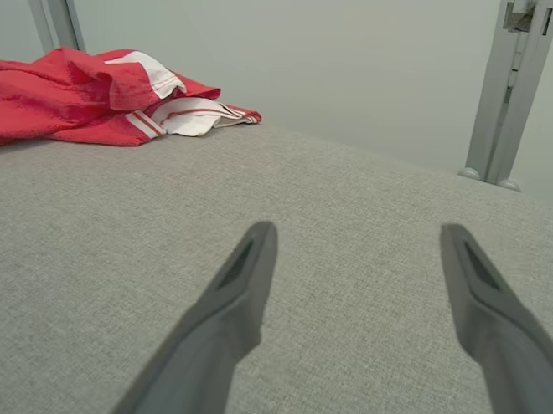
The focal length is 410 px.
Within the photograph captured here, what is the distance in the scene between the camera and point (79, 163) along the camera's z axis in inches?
16.69

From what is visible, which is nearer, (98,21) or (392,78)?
(392,78)

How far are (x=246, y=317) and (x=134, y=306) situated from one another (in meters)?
0.196

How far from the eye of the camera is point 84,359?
0.770 feet

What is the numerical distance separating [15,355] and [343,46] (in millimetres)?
633

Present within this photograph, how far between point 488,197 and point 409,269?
0.475 feet

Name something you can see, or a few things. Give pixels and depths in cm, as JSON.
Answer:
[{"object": "garment", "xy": [59, 106], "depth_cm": 46.7}]

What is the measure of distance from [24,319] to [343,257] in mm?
195

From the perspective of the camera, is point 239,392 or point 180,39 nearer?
point 239,392

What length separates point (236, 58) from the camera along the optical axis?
84.8 cm

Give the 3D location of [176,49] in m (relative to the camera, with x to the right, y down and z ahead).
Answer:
(-0.214, -0.344, 0.935)

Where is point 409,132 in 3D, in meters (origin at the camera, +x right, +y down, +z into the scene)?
(0.233, -0.131, 0.699)

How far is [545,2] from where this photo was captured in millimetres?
498

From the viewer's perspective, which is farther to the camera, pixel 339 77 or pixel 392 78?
pixel 339 77

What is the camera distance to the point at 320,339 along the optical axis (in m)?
0.226

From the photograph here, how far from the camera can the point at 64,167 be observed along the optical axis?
0.416 meters

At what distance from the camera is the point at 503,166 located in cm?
63.1

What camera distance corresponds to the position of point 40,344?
24.7 cm
